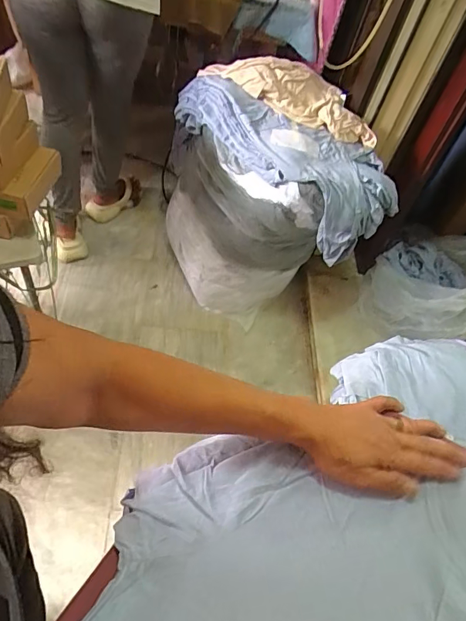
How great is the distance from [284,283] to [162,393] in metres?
1.266

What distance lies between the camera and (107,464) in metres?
1.240

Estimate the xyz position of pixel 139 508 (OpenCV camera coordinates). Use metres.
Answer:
(-0.086, 0.183, 0.411)

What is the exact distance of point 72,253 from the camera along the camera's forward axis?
163.4 cm

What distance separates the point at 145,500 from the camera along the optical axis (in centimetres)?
41.6

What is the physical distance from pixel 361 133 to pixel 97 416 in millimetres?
1237

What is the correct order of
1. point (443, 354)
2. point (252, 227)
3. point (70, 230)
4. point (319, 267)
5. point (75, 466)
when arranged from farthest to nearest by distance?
point (319, 267) → point (70, 230) → point (252, 227) → point (75, 466) → point (443, 354)

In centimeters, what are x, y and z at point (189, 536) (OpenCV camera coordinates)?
(-3.8, 20.0, 39.2)

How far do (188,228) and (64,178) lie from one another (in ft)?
1.587

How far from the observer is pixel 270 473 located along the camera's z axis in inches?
17.19

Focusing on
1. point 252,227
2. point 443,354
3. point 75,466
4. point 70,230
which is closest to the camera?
point 443,354

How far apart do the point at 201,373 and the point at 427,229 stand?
1.871 meters

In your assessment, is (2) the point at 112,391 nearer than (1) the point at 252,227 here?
Yes

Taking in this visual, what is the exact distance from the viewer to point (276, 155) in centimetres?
121.8

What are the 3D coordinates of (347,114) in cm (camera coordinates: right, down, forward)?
(33.8, -57.9, 131.6)

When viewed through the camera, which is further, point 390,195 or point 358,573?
point 390,195

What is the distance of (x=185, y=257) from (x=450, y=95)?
96.9 cm

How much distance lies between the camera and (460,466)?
1.490 ft

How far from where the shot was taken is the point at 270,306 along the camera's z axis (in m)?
1.678

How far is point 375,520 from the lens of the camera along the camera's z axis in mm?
421

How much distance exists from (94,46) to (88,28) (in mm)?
53

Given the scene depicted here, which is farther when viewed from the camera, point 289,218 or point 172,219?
point 172,219

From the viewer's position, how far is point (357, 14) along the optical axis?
1.310 meters
